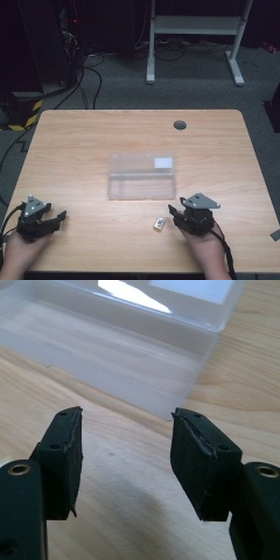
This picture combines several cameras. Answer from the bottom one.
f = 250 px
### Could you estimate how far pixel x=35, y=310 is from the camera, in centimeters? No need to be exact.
21 centimeters

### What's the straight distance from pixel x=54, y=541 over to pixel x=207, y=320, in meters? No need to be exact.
0.20 meters

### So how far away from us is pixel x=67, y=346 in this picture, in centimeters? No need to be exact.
19 centimeters

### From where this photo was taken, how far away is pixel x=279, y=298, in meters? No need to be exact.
0.25 meters

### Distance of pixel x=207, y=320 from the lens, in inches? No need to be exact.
9 inches

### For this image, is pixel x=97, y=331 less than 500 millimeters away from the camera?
yes

